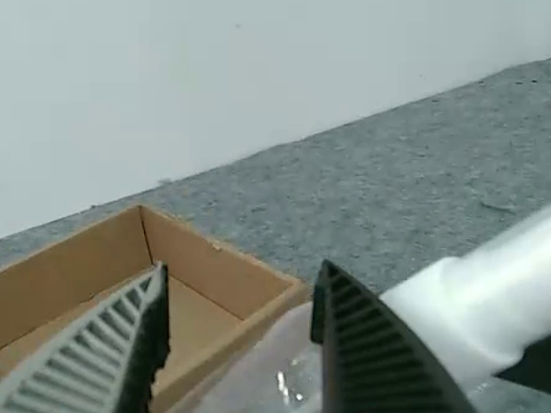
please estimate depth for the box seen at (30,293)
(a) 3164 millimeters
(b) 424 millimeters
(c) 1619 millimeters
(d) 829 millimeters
b
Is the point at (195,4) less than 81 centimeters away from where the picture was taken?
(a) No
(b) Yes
b
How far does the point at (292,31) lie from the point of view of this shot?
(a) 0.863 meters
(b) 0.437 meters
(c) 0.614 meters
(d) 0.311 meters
c
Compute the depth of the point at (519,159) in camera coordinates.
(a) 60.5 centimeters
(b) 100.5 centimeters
a
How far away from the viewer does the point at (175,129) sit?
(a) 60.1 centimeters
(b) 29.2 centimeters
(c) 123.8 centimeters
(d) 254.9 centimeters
a
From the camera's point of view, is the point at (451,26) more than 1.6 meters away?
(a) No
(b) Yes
a
